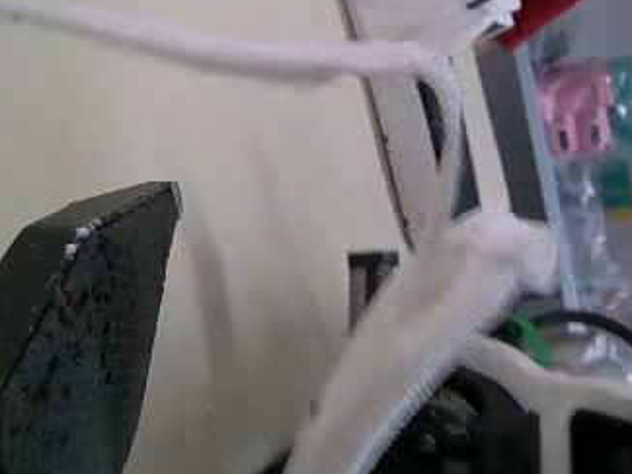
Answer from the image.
Pick the farther one: the point at x=381, y=110 or the point at x=221, y=166.
the point at x=381, y=110
Pick the farther one: the point at x=570, y=414 or the point at x=313, y=221.
the point at x=313, y=221
Pick the farther one: the point at x=252, y=223 or the point at x=190, y=416.
the point at x=252, y=223
Distance of the point at x=315, y=276 from the lens (inches)?
11.0in
Tell me how far it is between the point at x=381, y=110 and the point at x=313, y=221. Answer in inches.
4.1in
Checking: how far is the point at x=570, y=414 from the point at x=221, y=166 (inches)?
4.6in
